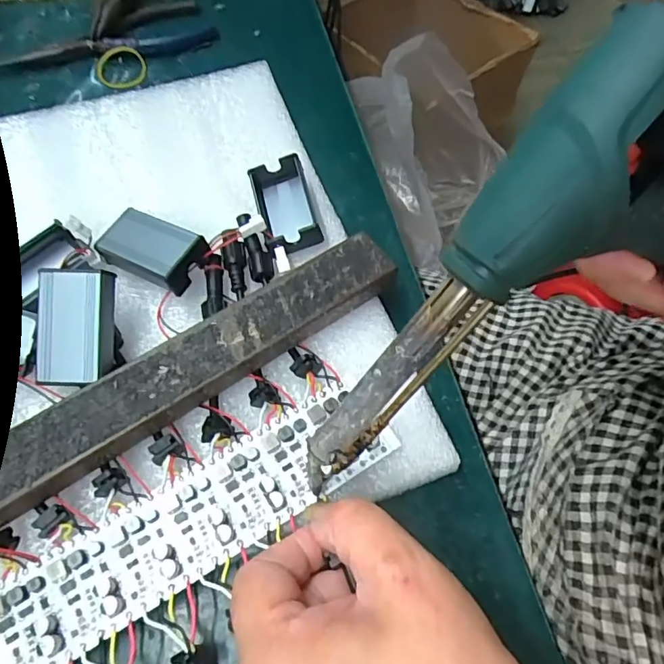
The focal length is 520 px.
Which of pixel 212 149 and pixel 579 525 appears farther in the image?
pixel 212 149

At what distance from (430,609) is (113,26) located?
0.396m

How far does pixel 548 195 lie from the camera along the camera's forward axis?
0.143 m

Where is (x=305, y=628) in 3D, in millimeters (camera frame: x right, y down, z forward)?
(-8, 85, 148)

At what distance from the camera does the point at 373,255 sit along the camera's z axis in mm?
256

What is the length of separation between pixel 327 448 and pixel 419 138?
82.9 centimetres

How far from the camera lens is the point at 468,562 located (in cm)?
22.0

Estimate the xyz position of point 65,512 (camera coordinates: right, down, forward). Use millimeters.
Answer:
(-106, 72, 207)

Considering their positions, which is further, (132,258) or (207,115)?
(207,115)

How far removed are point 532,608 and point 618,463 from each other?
0.096 meters

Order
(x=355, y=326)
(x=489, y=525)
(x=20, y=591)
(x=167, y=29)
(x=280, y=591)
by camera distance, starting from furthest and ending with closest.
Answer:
(x=167, y=29) → (x=355, y=326) → (x=489, y=525) → (x=20, y=591) → (x=280, y=591)

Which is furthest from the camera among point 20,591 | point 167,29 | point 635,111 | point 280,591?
point 167,29

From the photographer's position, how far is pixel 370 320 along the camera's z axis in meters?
0.258

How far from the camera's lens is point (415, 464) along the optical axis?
0.740 ft

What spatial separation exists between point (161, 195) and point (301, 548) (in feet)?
0.716

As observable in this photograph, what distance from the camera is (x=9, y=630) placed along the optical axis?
19.1 cm

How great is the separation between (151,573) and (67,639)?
0.115 ft

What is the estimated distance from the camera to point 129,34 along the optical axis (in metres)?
0.358

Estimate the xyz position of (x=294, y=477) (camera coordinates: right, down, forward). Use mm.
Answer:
(-16, 62, 220)

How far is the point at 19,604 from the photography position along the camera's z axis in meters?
0.195

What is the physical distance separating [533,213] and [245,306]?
136 millimetres

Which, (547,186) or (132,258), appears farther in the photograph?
(132,258)

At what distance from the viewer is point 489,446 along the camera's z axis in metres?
0.366
